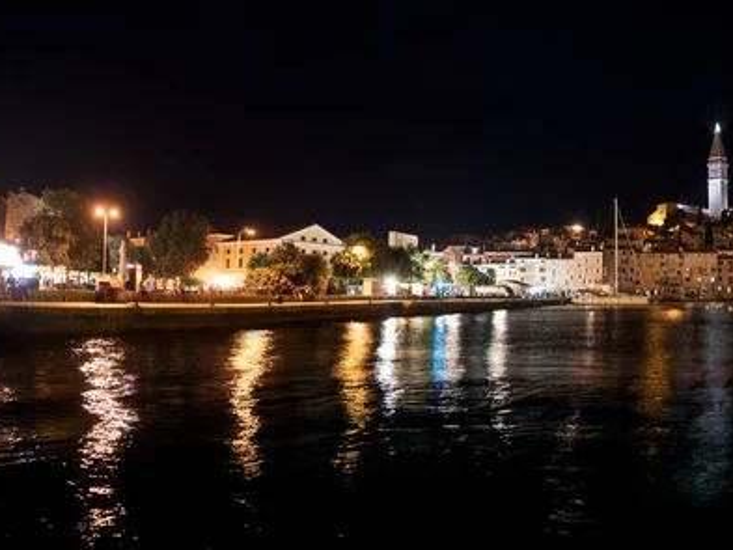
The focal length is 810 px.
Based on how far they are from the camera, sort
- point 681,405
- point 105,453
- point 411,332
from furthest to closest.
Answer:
point 411,332 > point 681,405 > point 105,453

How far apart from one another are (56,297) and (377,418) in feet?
107

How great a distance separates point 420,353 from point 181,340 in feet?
36.9

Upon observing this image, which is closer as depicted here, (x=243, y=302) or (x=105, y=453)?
(x=105, y=453)

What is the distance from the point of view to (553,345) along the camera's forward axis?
36.7 metres

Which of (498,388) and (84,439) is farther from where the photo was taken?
(498,388)

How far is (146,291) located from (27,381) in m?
31.2

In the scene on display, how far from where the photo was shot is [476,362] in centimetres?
2773

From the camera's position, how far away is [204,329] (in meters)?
44.0

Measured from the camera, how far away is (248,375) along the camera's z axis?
22883mm

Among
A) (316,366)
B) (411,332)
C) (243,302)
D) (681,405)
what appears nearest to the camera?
(681,405)

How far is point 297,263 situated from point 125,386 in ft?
152

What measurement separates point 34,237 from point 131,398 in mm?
44836

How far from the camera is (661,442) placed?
13.4 m

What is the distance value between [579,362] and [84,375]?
16.1 meters

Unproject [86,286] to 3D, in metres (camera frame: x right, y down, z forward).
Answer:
(-20.61, 0.83, 61.35)

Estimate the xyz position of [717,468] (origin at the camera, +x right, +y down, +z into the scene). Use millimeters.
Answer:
(5113, 2832, 11552)

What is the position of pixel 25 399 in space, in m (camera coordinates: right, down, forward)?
(-7.23, 2.66, 17.73)

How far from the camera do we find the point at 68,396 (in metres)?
18.3

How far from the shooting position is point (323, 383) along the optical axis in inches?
842

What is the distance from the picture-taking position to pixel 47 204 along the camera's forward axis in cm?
6047

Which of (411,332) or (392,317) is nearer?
(411,332)

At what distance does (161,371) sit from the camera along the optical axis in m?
23.5
